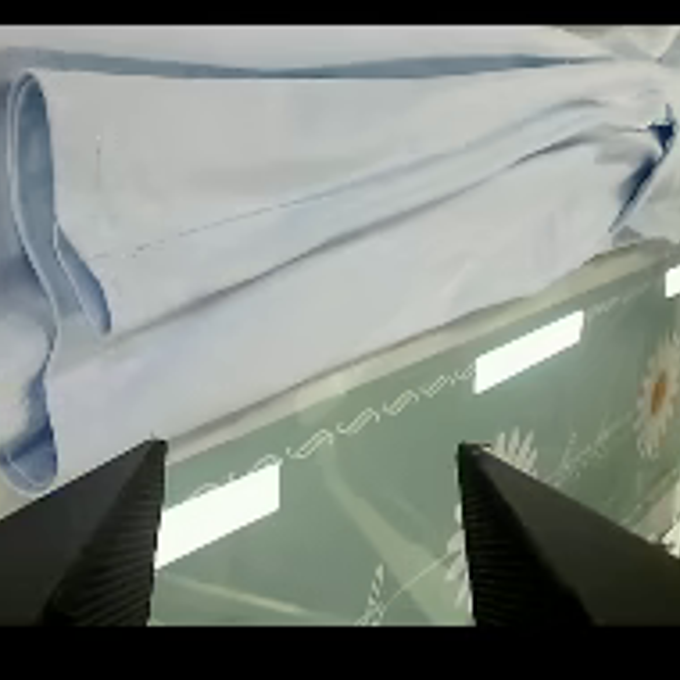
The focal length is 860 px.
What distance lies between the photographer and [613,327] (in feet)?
2.148

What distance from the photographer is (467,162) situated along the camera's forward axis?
43.4cm

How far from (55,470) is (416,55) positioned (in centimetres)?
23.7

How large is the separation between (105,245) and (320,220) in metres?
0.107

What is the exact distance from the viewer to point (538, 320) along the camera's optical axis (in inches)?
21.41

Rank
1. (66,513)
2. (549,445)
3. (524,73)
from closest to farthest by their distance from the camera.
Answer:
(66,513) → (524,73) → (549,445)

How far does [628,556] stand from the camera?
0.084 metres

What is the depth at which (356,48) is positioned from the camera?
1.142 feet

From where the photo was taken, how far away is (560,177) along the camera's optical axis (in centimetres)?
52.4

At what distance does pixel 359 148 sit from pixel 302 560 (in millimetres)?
185

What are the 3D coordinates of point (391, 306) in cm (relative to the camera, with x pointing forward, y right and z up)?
(40.6, 2.4, 1.6)

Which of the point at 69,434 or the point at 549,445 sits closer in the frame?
the point at 69,434

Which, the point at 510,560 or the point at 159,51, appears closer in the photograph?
the point at 510,560

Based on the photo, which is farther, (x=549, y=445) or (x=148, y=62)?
(x=549, y=445)

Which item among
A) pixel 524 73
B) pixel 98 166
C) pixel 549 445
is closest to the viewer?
pixel 98 166

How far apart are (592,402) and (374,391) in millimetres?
297

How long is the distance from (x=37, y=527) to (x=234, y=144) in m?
0.237

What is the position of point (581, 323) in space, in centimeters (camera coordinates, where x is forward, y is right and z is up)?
(60.2, 16.8, 1.1)

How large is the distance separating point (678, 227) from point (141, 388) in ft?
1.865

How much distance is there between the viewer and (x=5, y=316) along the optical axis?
0.809 feet

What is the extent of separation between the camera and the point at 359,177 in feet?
1.201

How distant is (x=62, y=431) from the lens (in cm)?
27.1

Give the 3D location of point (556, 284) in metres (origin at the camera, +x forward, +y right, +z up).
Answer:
(0.557, 0.139, 0.036)
